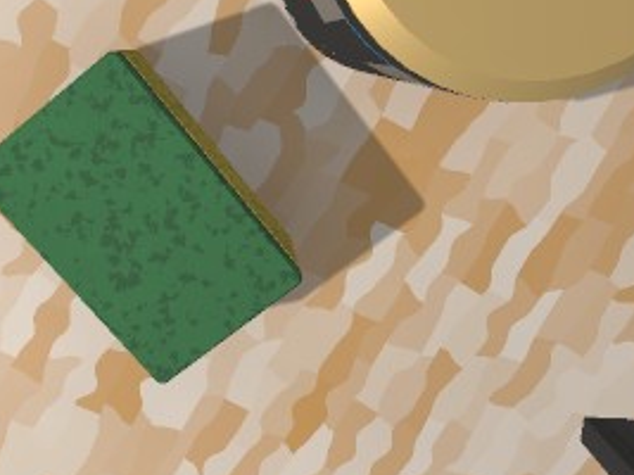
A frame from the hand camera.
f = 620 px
camera depth of the sponge located at (141,214)	178 millimetres
pixel (421,13) vs pixel (148,319) nearer camera	Pixel (421,13)
camera depth of pixel (58,138)	168 millimetres
deeper object, pixel (200,203) vs pixel (331,146)	Pixel (331,146)
pixel (618,362) camera depth	260 millimetres
straight-line distance pixel (331,146) to the sponge located at (141,214)	74 millimetres
